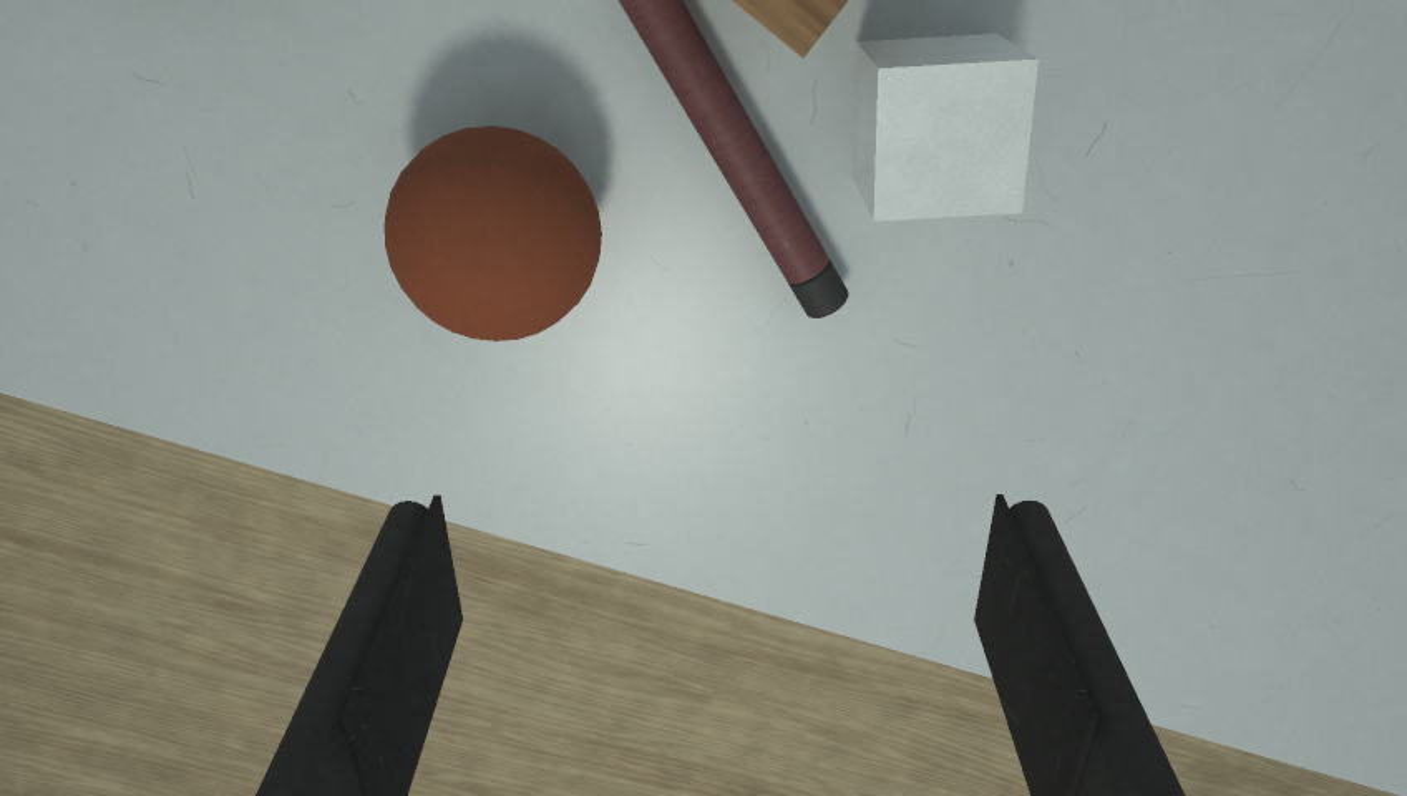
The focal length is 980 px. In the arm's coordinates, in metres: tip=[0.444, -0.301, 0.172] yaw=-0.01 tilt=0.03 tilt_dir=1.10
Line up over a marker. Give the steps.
Marker: at (739, 151)
Spot straight below the gripper: (708, 161)
Error right in the picture: about 0.008 m
Error up in the picture: about 0.007 m
Picture right, in the arm's axes = (cos(yaw), sin(yaw)) = (cos(-0.01), sin(-0.01)) = (1.000, -0.010)
Picture up, in the arm's axes = (-sin(yaw), cos(yaw)) = (0.010, 1.000)
Move = error right * picture right + error up * picture up = 0.008 * (1.000, -0.010) + 0.007 * (0.010, 1.000) = (0.008, 0.007) m
Goal = tip + move = (0.444, -0.301) + (0.008, 0.007) = (0.452, -0.294) m
Distance to move = sqrt(0.008^2 + 0.007^2) = 0.011 m
Lined up before the move (within 0.02 m)? 0.011 < 0.02, so yes
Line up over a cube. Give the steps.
Cube: at (943, 126)
Spot straight below the gripper: (708, 161)
Error right in the picture: about 0.057 m
Error up in the picture: about 0.019 m
Picture right, in the arm's axes = (cos(yaw), sin(yaw)) = (cos(-0.01), sin(-0.01)) = (1.000, -0.010)
Picture up, in the arm's axes = (-sin(yaw), cos(yaw)) = (0.010, 1.000)
Move = error right * picture right + error up * picture up = 0.057 * (1.000, -0.010) + 0.019 * (0.010, 1.000) = (0.057, 0.018) m
Goal = tip + move = (0.444, -0.301) + (0.057, 0.018) = (0.501, -0.283) m
Distance to move = sqrt(0.057^2 + 0.018^2) = 0.060 m
Lined up before the move (within 0.02 m)? 0.060 >= 0.02, so no
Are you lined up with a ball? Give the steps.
Ball: at (493, 232)
Spot straight below the gripper: (708, 161)
Error right in the picture: about -0.052 m
Error up in the picture: about -0.002 m
Picture right, in the arm's axes = (cos(yaw), sin(yaw)) = (cos(-0.01), sin(-0.01)) = (1.000, -0.010)
Picture up, in the arm's axes = (-sin(yaw), cos(yaw)) = (0.010, 1.000)
Move = error right * picture right + error up * picture up = -0.052 * (1.000, -0.010) + (-0.002) * (0.010, 1.000) = (-0.052, -0.001) m
Goal = tip + move = (0.444, -0.301) + (-0.052, -0.001) = (0.392, -0.302) m
Distance to move = sqrt((-0.052)^2 + (-0.001)^2) = 0.052 m
Lined up (within 0.02 m)? 0.052 >= 0.02, so no
